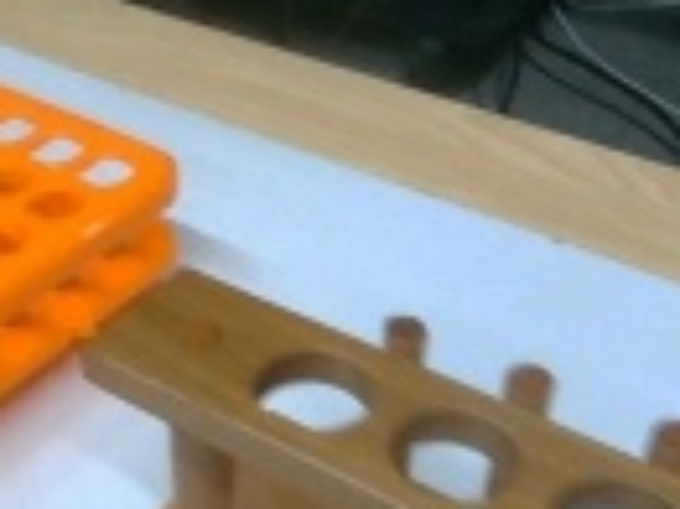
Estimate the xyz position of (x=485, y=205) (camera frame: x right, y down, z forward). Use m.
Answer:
(0.054, -0.018, 0.459)

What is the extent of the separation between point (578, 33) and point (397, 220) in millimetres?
1642

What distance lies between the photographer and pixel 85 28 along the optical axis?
1.910ft

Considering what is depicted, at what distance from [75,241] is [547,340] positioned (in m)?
0.148

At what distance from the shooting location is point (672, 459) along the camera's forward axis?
227 mm

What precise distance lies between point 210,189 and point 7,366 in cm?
13.3

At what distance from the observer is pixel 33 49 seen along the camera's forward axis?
56.0 centimetres

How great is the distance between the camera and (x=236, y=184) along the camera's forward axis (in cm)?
43.0

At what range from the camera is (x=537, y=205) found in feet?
1.508

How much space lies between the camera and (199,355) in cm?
22.4

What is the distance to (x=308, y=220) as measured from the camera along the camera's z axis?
0.412 m

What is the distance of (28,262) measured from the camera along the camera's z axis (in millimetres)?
309

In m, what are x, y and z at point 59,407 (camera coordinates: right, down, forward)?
(-0.084, 0.046, 0.330)

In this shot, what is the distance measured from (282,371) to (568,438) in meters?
0.055

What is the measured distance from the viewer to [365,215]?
1.361 feet

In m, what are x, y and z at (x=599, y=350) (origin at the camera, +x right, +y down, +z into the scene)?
(0.076, 0.030, 0.360)

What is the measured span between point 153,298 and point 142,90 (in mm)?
308
